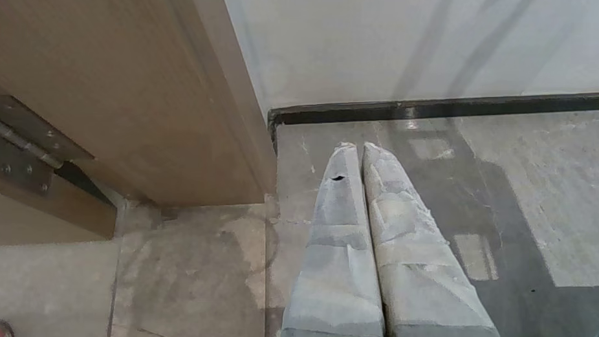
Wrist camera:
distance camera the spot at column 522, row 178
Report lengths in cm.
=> ~70 cm.
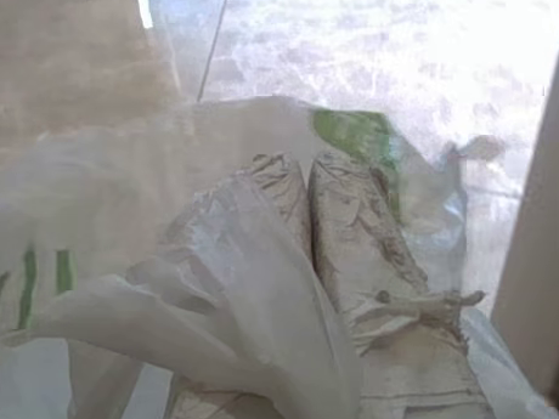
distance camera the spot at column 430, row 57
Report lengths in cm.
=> ~123 cm.
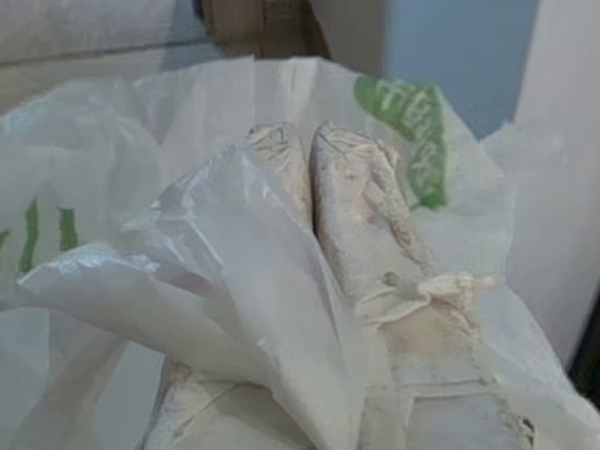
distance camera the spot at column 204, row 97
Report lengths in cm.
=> ~29 cm.
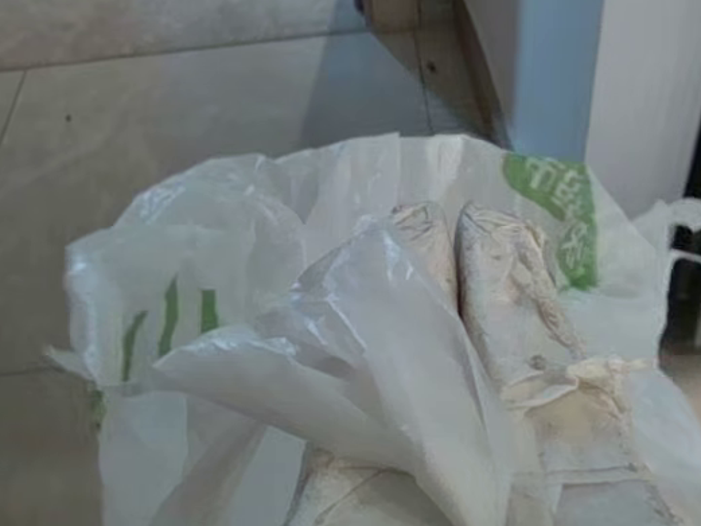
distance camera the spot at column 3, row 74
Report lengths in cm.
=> ~138 cm.
